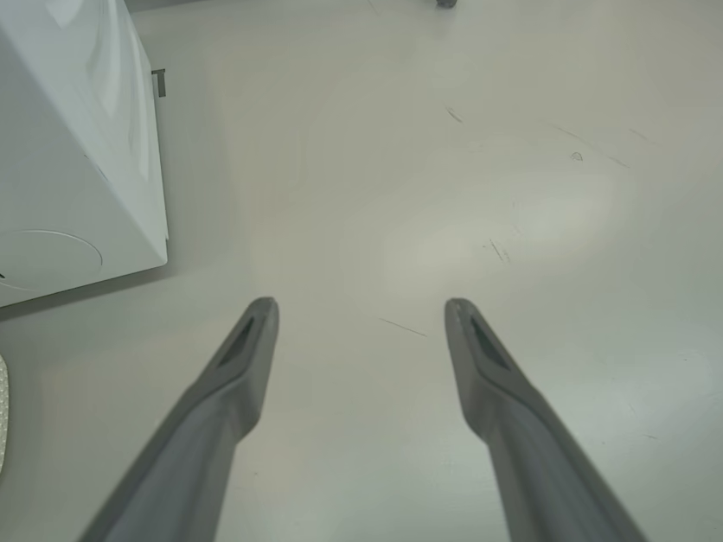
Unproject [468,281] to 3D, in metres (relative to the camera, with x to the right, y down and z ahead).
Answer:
(0.133, 0.013, 0.532)

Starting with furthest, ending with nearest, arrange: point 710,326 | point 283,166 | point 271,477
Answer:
point 283,166, point 710,326, point 271,477

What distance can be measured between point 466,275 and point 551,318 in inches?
4.38

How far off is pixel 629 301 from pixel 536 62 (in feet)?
1.65

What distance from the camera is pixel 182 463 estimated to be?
0.06m

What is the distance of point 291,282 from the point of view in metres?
0.53

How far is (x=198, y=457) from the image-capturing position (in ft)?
0.21

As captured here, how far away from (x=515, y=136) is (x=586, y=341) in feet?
1.16

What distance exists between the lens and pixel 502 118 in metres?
0.71

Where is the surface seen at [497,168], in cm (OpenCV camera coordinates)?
(20.1, -15.1, 64.4)

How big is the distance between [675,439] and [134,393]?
577mm

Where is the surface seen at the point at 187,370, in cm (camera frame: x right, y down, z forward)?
(-19.6, 11.2, 45.7)

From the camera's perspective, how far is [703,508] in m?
0.39

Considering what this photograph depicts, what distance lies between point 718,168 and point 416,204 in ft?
1.55

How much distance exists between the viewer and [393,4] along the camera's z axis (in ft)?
3.03

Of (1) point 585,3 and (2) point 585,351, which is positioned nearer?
(2) point 585,351

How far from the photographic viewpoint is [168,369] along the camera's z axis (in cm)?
45.7

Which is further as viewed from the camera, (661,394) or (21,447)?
(661,394)

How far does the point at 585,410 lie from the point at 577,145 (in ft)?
1.39

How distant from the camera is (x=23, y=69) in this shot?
288mm

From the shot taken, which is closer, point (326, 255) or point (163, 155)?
point (326, 255)

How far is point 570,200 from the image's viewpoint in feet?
2.00

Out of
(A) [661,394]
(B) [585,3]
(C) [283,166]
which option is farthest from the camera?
(B) [585,3]
